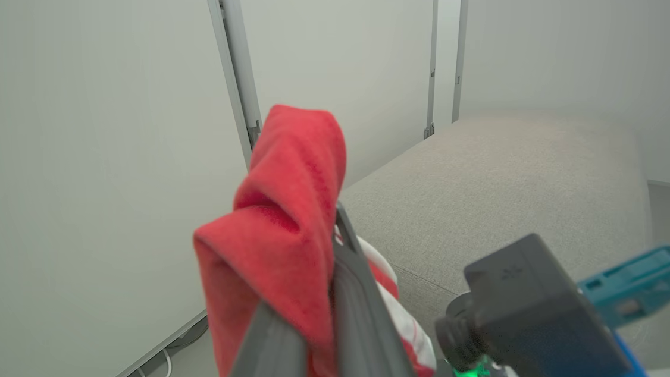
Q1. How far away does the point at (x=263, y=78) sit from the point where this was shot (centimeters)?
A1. It's about 72.1cm away.

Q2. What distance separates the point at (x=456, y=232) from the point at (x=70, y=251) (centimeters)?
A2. roughly 66.7cm

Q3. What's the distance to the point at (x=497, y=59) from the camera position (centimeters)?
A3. Approximately 119.2cm.

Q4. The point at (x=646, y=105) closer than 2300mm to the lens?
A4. yes

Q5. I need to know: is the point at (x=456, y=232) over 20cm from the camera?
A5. yes

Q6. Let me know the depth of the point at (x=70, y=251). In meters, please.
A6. Its depth is about 0.488m.

